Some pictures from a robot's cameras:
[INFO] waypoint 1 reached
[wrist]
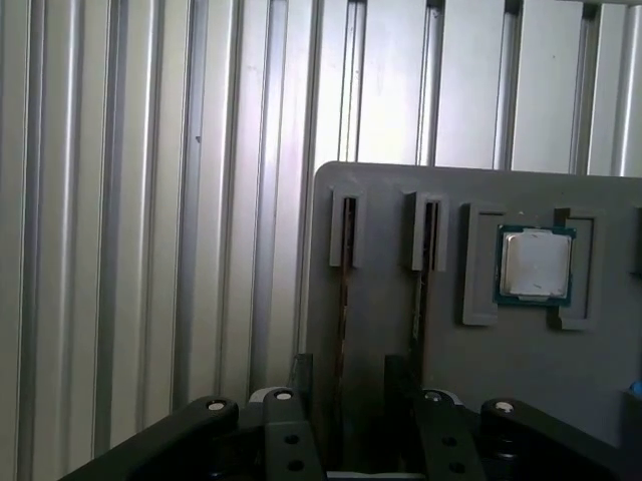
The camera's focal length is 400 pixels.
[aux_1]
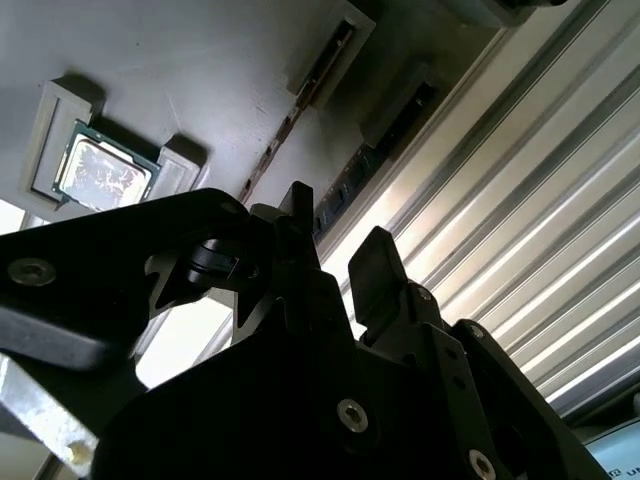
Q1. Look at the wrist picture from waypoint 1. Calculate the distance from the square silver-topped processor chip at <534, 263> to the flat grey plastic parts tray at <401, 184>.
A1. 0.071 m

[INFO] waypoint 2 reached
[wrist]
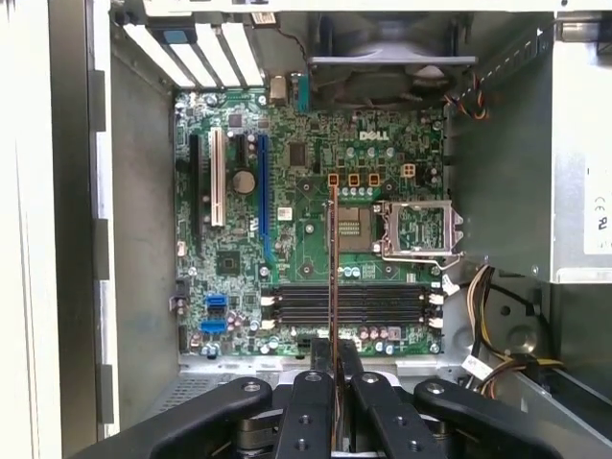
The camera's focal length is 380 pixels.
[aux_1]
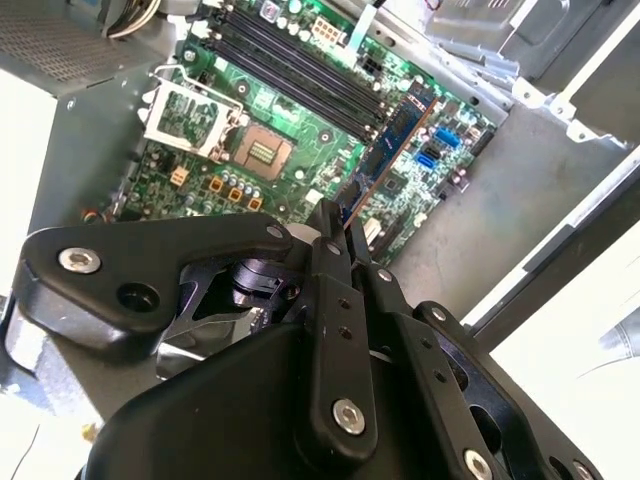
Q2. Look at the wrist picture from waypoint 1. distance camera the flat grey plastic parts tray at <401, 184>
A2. 0.193 m

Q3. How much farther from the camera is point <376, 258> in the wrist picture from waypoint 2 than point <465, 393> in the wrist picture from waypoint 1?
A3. 0.151 m

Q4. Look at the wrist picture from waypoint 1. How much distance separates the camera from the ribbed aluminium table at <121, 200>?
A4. 0.201 m

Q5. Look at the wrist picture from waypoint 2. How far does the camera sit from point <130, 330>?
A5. 0.269 m

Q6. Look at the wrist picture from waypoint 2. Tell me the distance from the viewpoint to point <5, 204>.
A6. 0.358 m

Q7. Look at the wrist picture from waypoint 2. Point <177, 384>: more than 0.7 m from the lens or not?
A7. nope

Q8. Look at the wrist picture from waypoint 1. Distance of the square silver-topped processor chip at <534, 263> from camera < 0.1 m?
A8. nope

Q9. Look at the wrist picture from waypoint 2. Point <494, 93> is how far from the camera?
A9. 0.263 m

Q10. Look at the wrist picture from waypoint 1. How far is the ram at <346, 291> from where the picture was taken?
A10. 0.194 m

